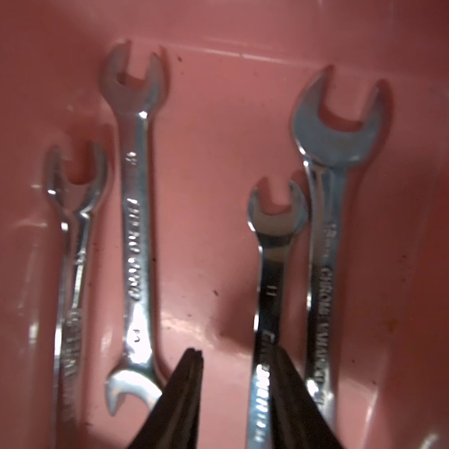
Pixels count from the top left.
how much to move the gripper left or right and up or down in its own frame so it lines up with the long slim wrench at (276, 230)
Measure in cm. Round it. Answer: 2 right and 4 up
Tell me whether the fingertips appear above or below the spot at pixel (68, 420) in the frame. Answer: above
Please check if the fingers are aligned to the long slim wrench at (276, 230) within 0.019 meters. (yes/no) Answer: no
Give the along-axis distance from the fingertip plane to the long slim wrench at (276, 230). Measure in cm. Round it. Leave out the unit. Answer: 3
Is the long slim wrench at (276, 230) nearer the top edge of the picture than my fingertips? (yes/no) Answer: yes
